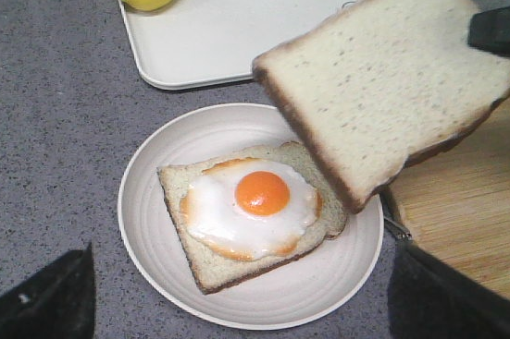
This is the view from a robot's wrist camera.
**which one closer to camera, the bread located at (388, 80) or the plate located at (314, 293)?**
The bread.

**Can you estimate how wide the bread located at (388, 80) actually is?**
12.7cm.

